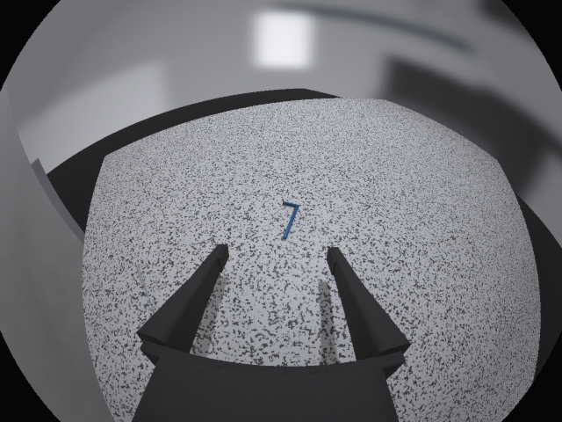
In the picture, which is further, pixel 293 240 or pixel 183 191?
pixel 183 191

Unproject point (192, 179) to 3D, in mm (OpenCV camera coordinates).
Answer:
(-130, -46, 256)

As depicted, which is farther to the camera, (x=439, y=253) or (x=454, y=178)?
(x=454, y=178)

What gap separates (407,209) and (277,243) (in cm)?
18.5

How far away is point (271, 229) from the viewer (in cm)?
19.4

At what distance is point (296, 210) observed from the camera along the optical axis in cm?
21.0

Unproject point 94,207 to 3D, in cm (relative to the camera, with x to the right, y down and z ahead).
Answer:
(-31.4, -0.7, 20.9)

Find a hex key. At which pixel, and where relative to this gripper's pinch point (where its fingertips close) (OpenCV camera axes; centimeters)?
[291, 217], offset (1.4, -2.5, 5.8)

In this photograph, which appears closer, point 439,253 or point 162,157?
point 439,253

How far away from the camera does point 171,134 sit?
412 millimetres

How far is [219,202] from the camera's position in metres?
0.221

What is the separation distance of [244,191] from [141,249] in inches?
5.67

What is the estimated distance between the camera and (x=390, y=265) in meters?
0.161

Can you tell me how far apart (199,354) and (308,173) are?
0.831 ft

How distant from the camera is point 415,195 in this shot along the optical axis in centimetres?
24.6

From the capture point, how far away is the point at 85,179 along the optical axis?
1.384 metres

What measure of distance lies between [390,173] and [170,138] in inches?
19.05

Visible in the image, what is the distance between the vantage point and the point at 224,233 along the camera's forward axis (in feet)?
0.615
